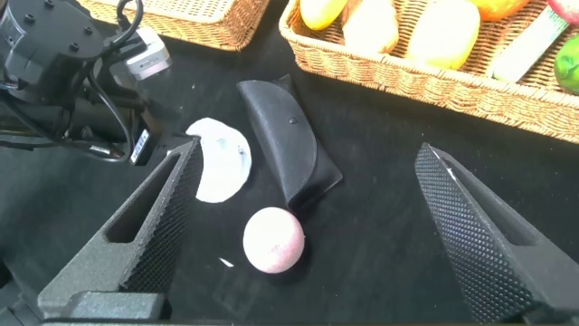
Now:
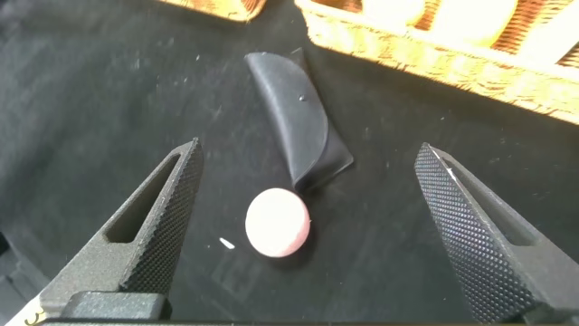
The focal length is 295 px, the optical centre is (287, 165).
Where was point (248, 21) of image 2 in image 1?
[239, 50]
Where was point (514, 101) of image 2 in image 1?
[486, 116]
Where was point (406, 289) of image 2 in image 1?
[399, 298]
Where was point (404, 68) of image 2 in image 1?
[385, 89]
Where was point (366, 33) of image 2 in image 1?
[347, 59]
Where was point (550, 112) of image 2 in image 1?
[519, 124]
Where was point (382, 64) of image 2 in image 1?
[364, 86]
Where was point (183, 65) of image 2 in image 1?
[179, 94]
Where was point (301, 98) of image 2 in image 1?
[291, 121]
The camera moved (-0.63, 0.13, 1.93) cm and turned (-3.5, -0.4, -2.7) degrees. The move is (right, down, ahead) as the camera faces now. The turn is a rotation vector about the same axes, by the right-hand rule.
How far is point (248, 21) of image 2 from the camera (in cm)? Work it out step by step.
Match in image 1: (239, 50)
Lens distortion: small
With the camera's turn undone = (239, 50) rotated by (3.5, 0.4, 2.7) degrees = (246, 27)
Shift in y = 27 - 21 = 6 px, too small to triangulate
Depth by eye ~ 41.1 cm
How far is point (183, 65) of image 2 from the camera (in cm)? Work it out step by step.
Match in image 1: (179, 94)
Lens distortion: small
With the camera's turn undone = (179, 94) rotated by (3.5, 0.4, 2.7) degrees = (183, 70)
Shift in y = 70 - 65 = 5 px, too small to triangulate
Depth by eye ~ 43.3 cm
